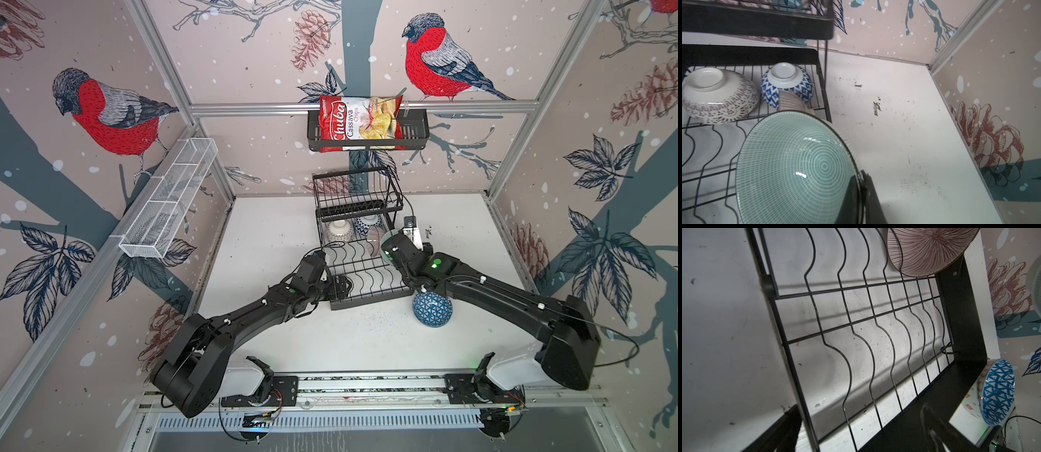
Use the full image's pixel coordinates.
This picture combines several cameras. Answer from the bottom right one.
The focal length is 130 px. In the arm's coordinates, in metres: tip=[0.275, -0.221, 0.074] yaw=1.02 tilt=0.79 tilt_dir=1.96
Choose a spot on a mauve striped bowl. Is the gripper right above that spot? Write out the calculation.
Mauve striped bowl: pixel (932, 249)
Where the gripper would land: (832, 391)
Gap right in the picture ≈ 0.135 m
Gap up in the picture ≈ 0.190 m
Picture right, in the arm's axes = (cos(yaw), sin(yaw)) = (cos(1.02), sin(1.02)) = (0.523, 0.852)
Picture up, in the arm's axes = (-sin(yaw), cos(yaw)) = (-0.852, 0.523)
Move = gap right * picture right + gap up * picture up = 0.135 * (0.523, 0.852) + 0.190 * (-0.852, 0.523) = (-0.091, 0.214) m
Target = tip + move = (0.275, -0.221) + (-0.091, 0.214) = (0.184, -0.007) m
Distance to move = sqrt((-0.091)^2 + 0.214^2) = 0.233 m
Lined up (within 0.02 m)? 0.233 >= 0.02, so no
